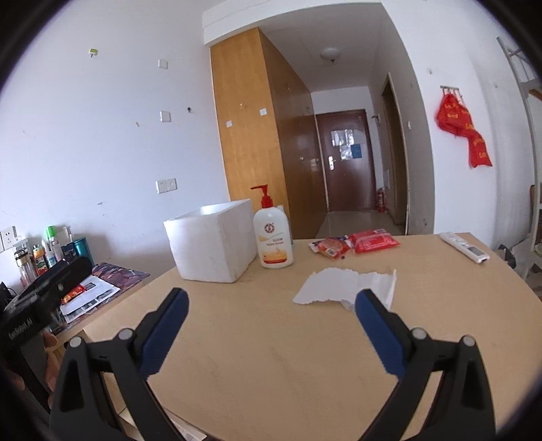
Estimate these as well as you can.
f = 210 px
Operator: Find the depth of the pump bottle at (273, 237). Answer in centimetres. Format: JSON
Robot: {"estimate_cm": 46.5}
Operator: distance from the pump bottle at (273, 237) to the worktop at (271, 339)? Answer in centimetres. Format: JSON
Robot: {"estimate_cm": 24.2}
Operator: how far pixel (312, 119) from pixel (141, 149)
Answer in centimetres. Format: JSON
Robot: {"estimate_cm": 306.1}
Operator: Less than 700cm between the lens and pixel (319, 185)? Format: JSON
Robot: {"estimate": true}
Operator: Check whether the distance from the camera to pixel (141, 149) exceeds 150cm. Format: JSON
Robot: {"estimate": false}
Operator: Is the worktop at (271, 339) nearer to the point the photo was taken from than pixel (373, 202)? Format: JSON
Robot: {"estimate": true}
